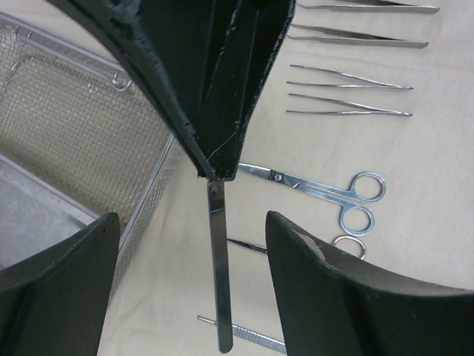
[request] Would the gripper have to move left or right to meet the scissors @ (337, 196)?
[reply] right
[request] Please estimate how far the scissors @ (337, 196) lies ahead of the gripper tips along its pointing axis.
[reply] 86 mm
